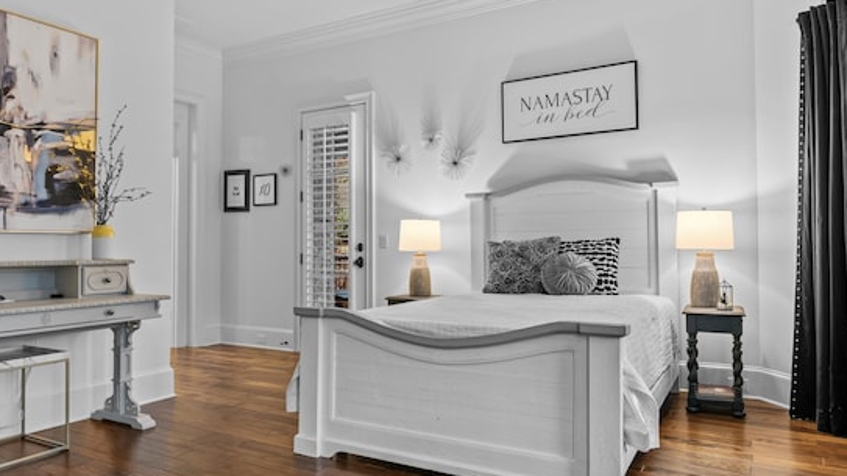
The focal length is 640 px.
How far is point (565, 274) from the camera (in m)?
3.893
